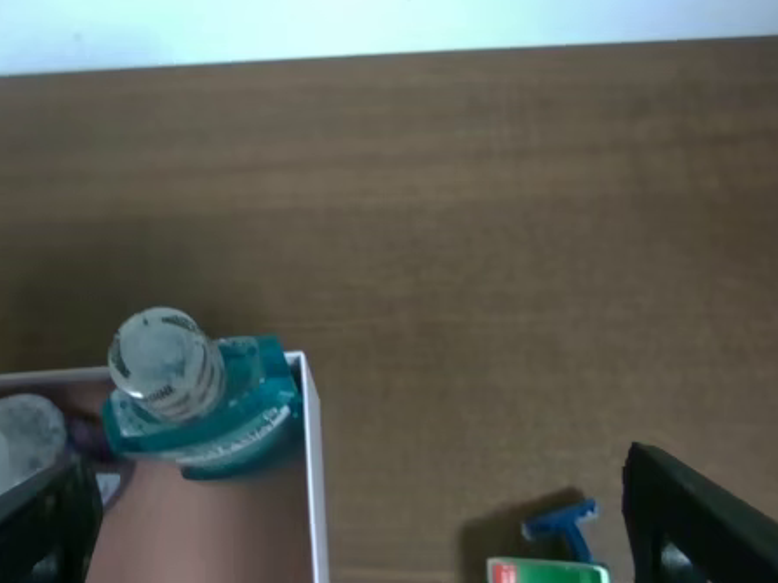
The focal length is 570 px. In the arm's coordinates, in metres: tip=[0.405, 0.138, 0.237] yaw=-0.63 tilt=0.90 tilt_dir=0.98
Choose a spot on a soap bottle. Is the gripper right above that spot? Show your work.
Soap bottle: at (201, 409)
Where the gripper would land: (357, 539)
Gap right in the image ≈ -0.052 m
Gap up in the image ≈ 0.036 m
Image right, in the arm's axes = (cos(yaw), sin(yaw)) = (cos(-0.63), sin(-0.63)) = (0.808, -0.589)
Image up, in the arm's axes = (-sin(yaw), cos(yaw)) = (0.589, 0.808)
Move = gap right × image right + gap up × image up = -0.052 × (0.808, -0.589) + 0.036 × (0.589, 0.808) = (-0.021, 0.060) m
Target = tip + move = (0.405, 0.138) + (-0.021, 0.060) = (0.384, 0.198) m
Length of the move = √((-0.021)² + 0.060²) = 0.064 m
Lined up (within 0.02 m)? 0.064 ≥ 0.02, so no
